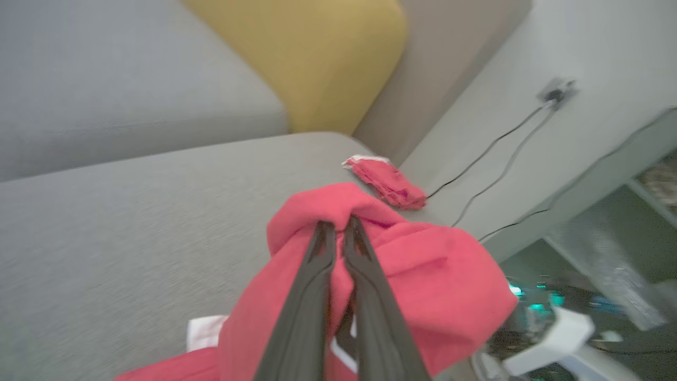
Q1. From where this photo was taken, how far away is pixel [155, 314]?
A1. 21.5 centimeters

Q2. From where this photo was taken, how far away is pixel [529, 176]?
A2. 77.0 centimeters

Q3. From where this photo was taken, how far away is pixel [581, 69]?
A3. 62.9 centimeters

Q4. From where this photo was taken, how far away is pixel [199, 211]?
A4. 30.0 centimeters

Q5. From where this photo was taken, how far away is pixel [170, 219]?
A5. 27.8 centimeters

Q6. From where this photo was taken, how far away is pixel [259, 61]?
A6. 77.1 centimeters

